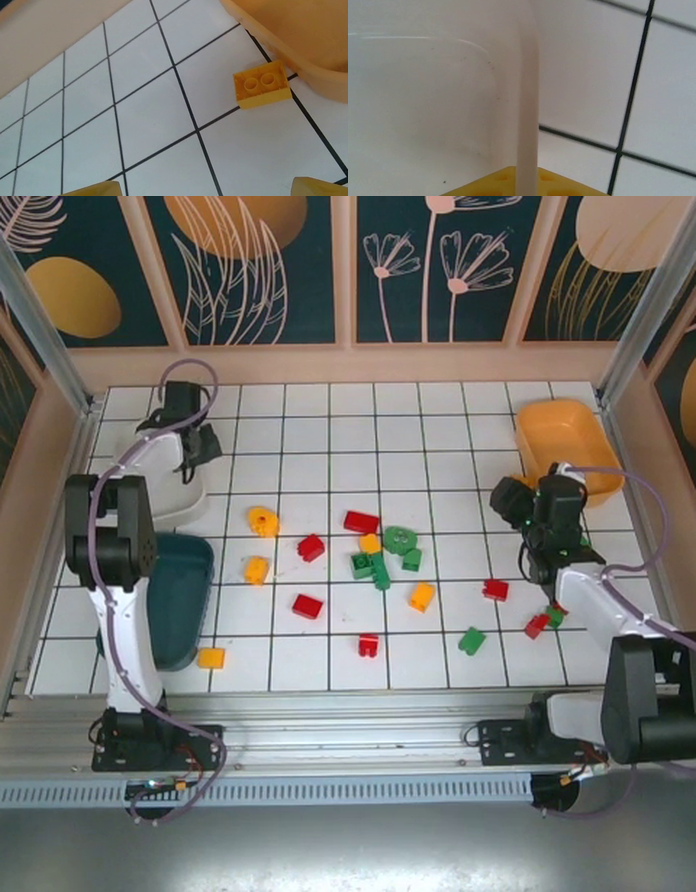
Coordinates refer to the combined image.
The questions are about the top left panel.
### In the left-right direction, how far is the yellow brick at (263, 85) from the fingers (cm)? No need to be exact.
right: 6 centimetres

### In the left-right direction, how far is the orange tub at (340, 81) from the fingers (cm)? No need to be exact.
right: 9 centimetres

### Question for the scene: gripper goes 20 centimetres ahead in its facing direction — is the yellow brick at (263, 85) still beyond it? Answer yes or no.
no

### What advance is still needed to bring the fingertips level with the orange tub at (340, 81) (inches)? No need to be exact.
around 3 inches

